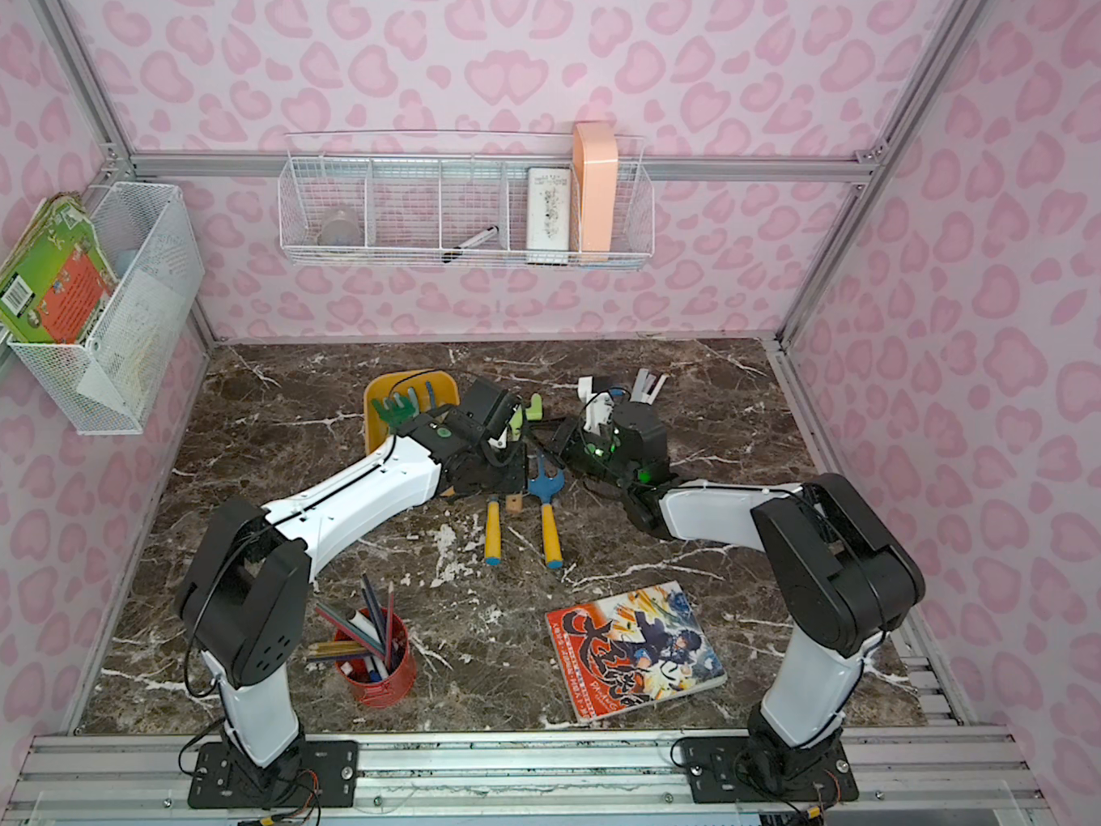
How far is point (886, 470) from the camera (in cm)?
101.1
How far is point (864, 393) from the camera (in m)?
1.058
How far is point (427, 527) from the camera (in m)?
0.972
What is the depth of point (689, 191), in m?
1.029
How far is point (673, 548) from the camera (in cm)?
94.2
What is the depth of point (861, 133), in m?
0.956
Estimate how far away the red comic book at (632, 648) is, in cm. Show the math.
Opposite edges: (559, 669), (706, 626)
True size ≈ 22.0 cm
Size in the image = √((706 − 559)² + (669 − 626)²) = 153 px
Focal length ≈ 610 px
Distance from the camera = focal length × true size / size in the image = 610 × 22.0 / 153 = 87.7 cm
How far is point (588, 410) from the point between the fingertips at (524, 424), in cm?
10.7
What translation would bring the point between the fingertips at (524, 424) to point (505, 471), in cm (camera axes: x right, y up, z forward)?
-3.7, -5.3, -13.9
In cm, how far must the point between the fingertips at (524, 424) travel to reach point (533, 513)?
16.2
